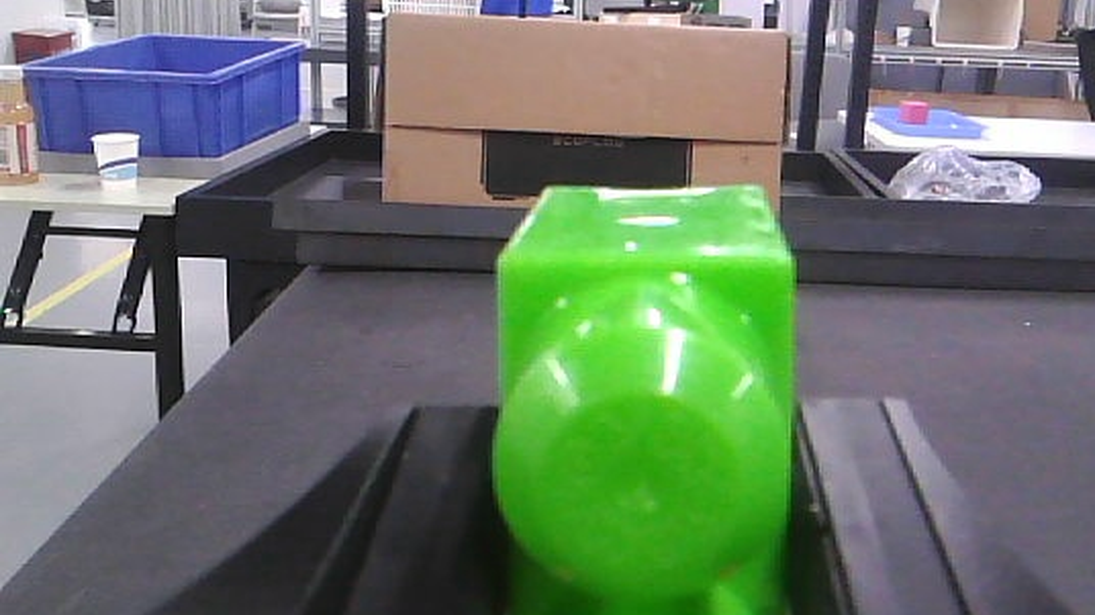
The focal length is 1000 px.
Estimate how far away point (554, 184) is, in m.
1.12
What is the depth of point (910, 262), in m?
1.14
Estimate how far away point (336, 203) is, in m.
1.09
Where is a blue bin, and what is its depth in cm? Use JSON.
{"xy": [201, 95], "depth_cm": 162.2}
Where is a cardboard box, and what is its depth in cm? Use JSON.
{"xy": [505, 109], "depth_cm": 111.0}
